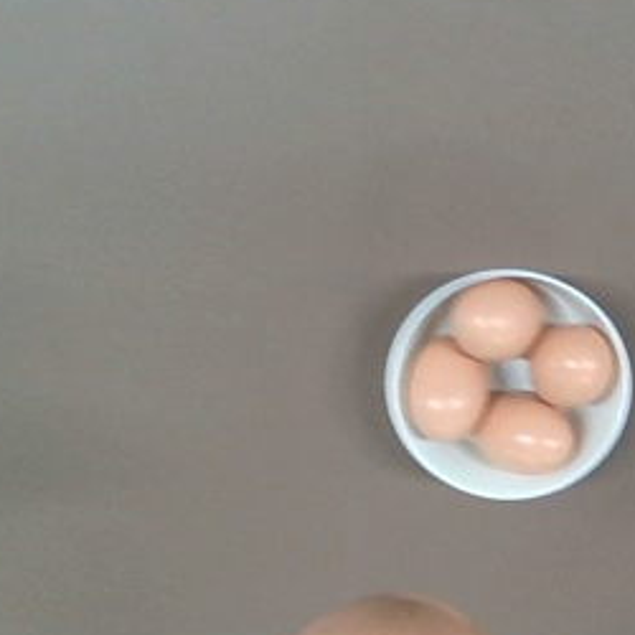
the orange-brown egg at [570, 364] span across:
4.1 centimeters
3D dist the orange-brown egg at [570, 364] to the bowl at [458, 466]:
8.0 centimeters
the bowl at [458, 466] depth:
50.8 centimeters
